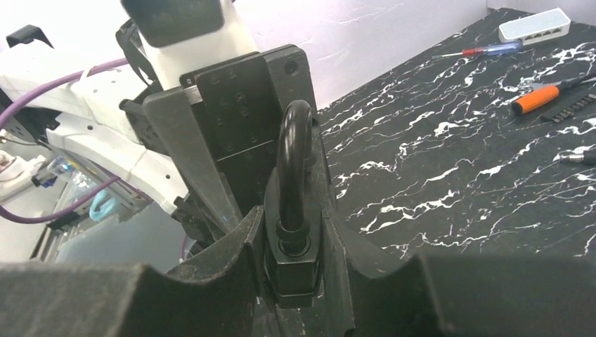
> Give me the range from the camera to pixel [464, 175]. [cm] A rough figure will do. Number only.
46
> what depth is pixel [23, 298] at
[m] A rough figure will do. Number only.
0.03
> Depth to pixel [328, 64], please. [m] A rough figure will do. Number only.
0.75
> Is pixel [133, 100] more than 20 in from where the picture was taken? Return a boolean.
False
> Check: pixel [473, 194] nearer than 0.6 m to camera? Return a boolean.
True
